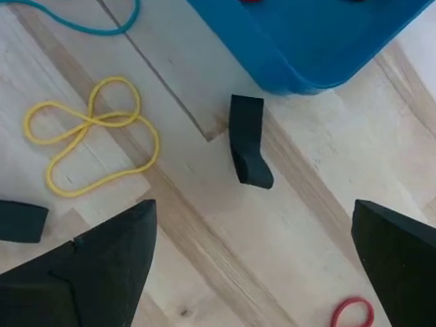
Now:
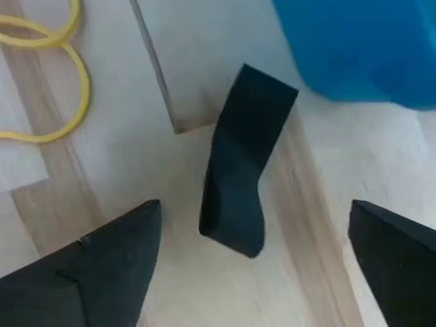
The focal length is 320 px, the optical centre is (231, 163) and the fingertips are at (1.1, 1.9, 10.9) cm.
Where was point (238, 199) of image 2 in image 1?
[253, 162]
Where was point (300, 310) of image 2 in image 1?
[306, 213]
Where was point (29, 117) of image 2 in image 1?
[132, 160]
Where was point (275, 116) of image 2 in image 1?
[256, 115]
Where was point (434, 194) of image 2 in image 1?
[357, 126]
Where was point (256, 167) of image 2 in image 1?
[256, 145]
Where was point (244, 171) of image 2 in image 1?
[251, 148]
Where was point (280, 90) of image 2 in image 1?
[254, 101]
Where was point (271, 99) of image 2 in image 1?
[251, 107]
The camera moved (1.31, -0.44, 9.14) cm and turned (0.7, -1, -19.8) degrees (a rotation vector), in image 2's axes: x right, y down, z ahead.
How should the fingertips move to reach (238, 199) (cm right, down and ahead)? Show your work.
Match in image 1: (253, 162)
Lens distortion: small
Without the rotation = (253, 162) rotated by (-0.7, 1, 19.8) degrees = (257, 174)
Shift in y = 174 - 199 = -25 px
Pixels from centre = 174 - 163 = 11 px
Depth = (focal length * move down - pixels from centre * move ahead) / shift = (320 * (-0.44) - 11 * 9.14) / (-25) = (-140.8 - 100.54) / (-25) = -241.34 / (-25) = 9.7 cm
Right of the camera = (x - centre x) * depth / focal length = (238 - 231) * 9.7 / 320 = 0.2 cm
Down from the camera = (y - centre y) * depth / focal length = (199 - 163) * 9.7 / 320 = 1.1 cm
Offset = (right, down, depth) - fingertips = (0.2, 1.1, 9.7) - (1.1, 1.9, 10.9) = (-0.9, -0.8, -1.2) cm
Would closing now pinch that exact spot? maybe
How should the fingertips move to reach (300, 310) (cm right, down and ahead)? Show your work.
Match in image 1: (306, 213)
Lens distortion: small
Without the rotation = (306, 213) rotated by (-0.7, 1, 19.8) degrees = (290, 241)
Shift in y = 241 - 310 = -69 px
Pixels from centre = 241 - 163 = 78 px
Depth = (focal length * move down - pixels from centre * move ahead) / shift = (320 * (-0.44) - 78 * 9.14) / (-69) = (-140.8 - 712.92) / (-69) = -853.72 / (-69) = 12.4 cm
Right of the camera = (x - centre x) * depth / focal length = (300 - 231) * 12.4 / 320 = 2.7 cm
Down from the camera = (y - centre y) * depth / focal length = (310 - 163) * 12.4 / 320 = 5.7 cm
Offset = (right, down, depth) - fingertips = (2.7, 5.7, 12.4) - (1.1, 1.9, 10.9) = (1.6, 3.8, 1.5) cm
Would closing now pinch that exact spot? no
